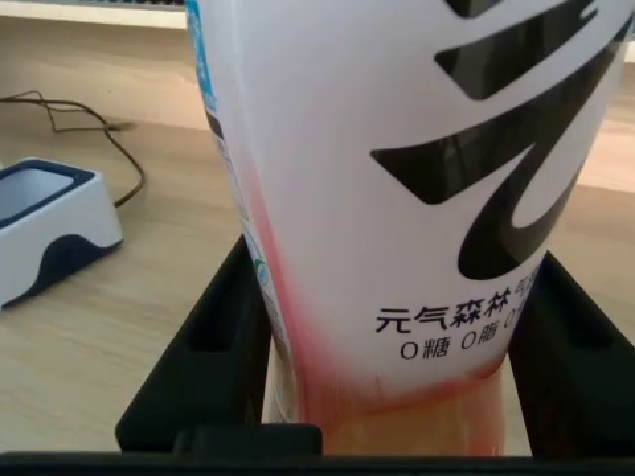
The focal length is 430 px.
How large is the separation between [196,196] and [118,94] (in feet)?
1.229

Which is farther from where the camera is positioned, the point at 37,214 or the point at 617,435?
the point at 37,214

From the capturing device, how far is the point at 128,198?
49.3 centimetres

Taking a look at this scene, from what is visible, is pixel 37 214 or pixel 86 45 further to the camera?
pixel 86 45

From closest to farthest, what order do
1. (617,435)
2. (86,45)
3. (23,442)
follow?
(617,435), (23,442), (86,45)

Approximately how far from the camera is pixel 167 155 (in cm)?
59.6

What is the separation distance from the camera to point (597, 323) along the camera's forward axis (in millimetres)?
83

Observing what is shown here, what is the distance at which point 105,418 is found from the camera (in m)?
0.278

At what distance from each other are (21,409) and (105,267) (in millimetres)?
133

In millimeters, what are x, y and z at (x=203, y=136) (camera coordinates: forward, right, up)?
(637, -163, 146)

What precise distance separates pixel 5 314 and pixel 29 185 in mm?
106

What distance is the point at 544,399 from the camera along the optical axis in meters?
0.083

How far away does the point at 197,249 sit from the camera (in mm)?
408

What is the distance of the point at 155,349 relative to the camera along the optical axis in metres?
0.320

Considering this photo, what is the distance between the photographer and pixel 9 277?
322 mm

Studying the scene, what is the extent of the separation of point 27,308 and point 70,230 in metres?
0.074

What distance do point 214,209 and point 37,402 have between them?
0.235 m

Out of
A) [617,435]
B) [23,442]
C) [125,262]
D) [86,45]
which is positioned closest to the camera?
[617,435]

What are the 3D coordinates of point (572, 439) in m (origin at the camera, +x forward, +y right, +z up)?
(0.071, 0.044, -0.035)

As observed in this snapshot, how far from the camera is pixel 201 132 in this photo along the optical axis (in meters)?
0.655

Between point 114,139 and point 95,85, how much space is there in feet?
0.591

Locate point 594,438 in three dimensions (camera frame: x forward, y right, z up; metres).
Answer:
(0.064, 0.044, -0.032)

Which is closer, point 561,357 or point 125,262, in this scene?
point 561,357
